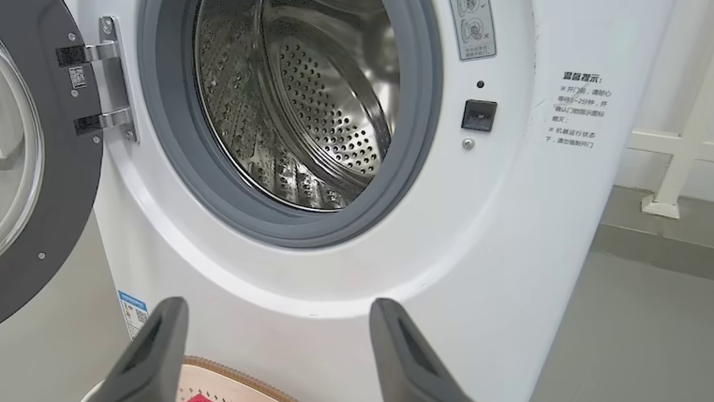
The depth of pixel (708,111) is 101.3cm.
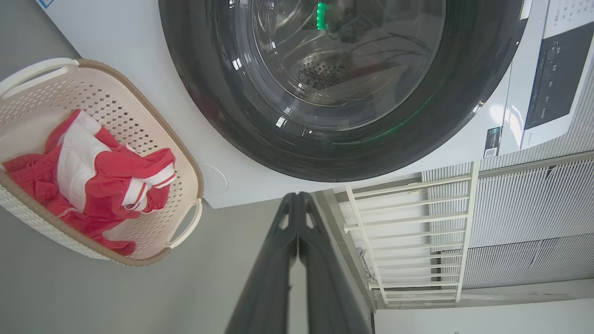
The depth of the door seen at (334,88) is 38.6cm.
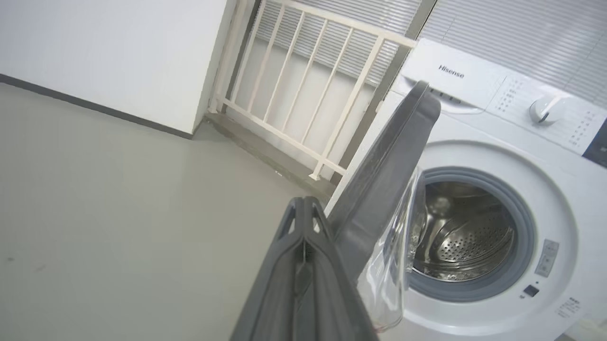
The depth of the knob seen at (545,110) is 43.0cm.
